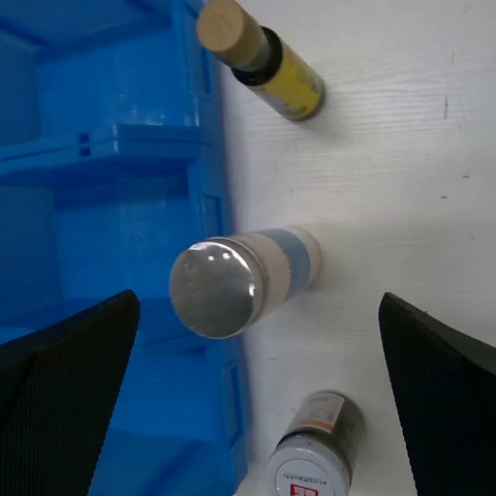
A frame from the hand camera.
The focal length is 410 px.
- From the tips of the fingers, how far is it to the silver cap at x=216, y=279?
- Around 81 mm, I'd say.
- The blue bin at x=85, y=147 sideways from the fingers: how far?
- Best guess: 135 mm left.
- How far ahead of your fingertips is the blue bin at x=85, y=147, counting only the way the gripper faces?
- Something like 166 mm.
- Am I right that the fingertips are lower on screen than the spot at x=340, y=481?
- No.
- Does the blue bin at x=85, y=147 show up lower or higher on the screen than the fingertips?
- In the picture, the blue bin at x=85, y=147 appears higher than the fingertips.
